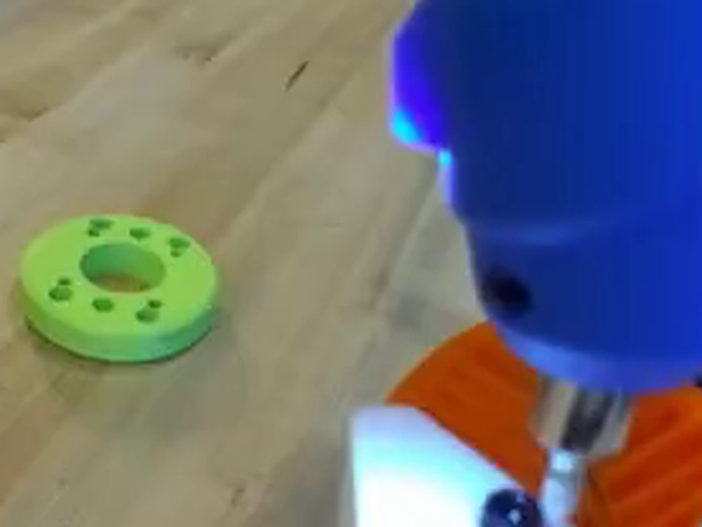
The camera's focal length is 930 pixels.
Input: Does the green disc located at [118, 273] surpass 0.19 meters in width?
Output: no
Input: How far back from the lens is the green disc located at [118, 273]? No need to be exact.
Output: 0.43 meters
